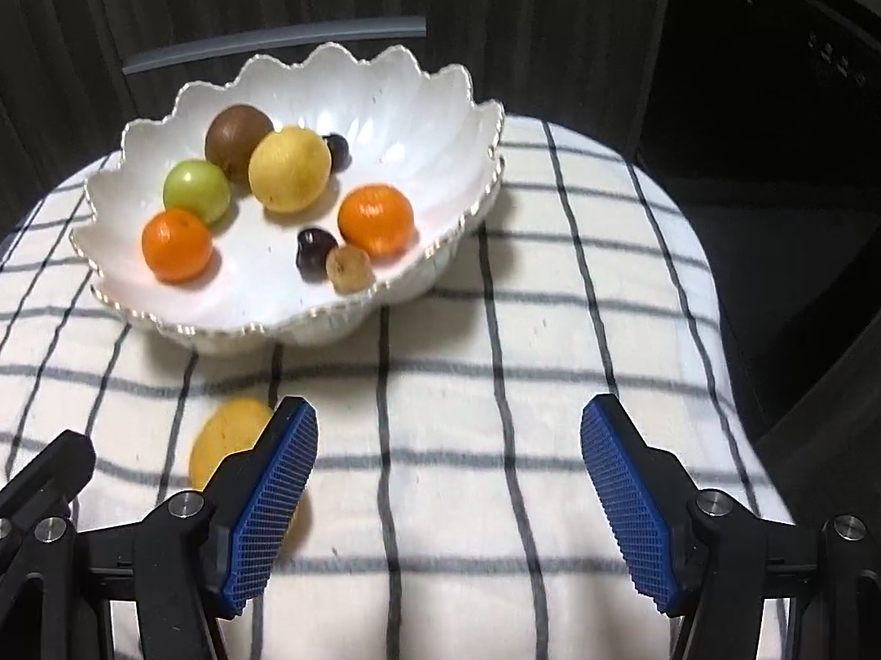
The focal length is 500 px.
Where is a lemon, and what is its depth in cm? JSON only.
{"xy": [292, 160], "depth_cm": 30.2}
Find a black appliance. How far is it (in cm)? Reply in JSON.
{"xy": [822, 105], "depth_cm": 38.0}
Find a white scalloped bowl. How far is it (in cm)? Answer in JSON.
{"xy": [420, 134], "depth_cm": 36.5}
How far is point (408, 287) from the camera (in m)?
0.243
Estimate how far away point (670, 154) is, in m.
0.774
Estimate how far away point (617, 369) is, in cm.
25.9
